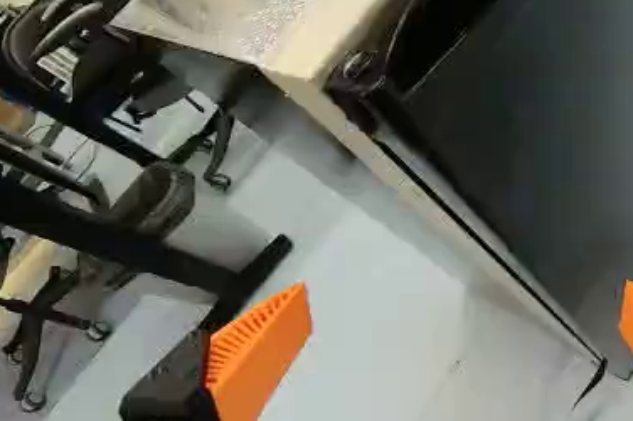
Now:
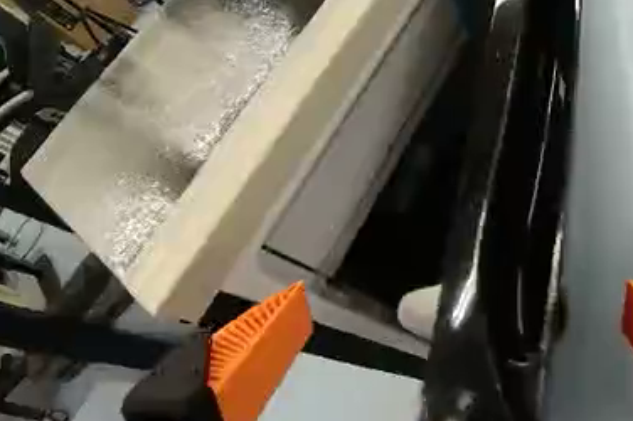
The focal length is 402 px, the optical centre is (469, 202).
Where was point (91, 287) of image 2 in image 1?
[146, 201]
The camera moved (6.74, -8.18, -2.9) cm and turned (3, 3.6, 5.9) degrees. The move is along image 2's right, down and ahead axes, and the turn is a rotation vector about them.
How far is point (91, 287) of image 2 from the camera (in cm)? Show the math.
In image 1: (146, 201)
Lens distortion: too large to triangulate
Depth: about 105.4 cm
